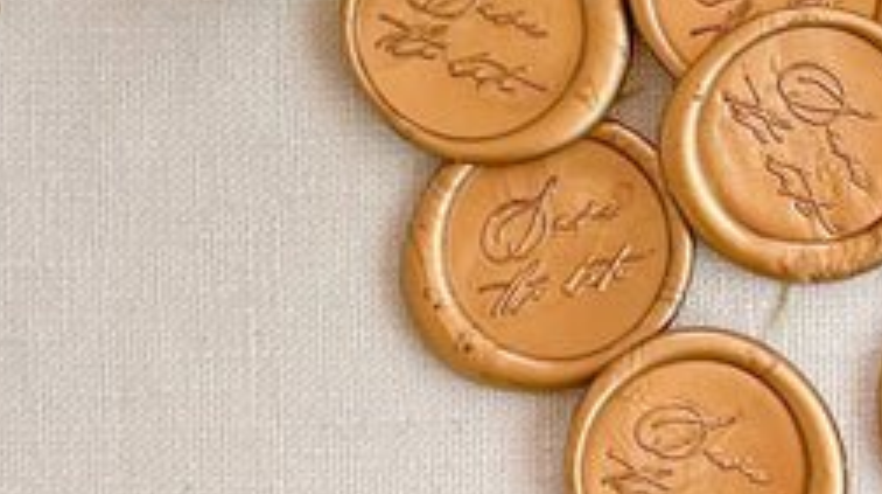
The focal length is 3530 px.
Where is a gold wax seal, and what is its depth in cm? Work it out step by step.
Position in the image: (544, 261)
Edge pixels: (411, 313), (677, 211)
Span in the image = √((677 − 411)² + (313 − 211)²) = 285 px
Real span ≈ 3.1 cm
Distance from the camera = focal length × real span ÷ span in the image = 3530 × 3.1 ÷ 285 = 38.4 cm
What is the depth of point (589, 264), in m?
0.384
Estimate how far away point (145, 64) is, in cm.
38.4
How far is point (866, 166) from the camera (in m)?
0.382
